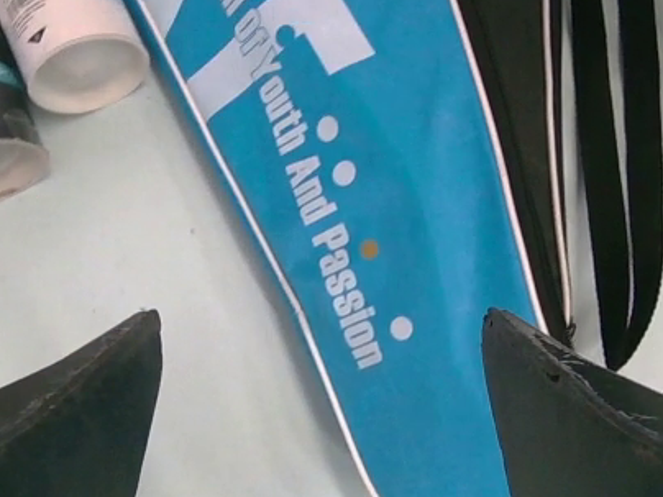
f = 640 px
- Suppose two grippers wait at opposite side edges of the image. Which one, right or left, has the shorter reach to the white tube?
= left
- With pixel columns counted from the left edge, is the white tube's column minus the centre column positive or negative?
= negative
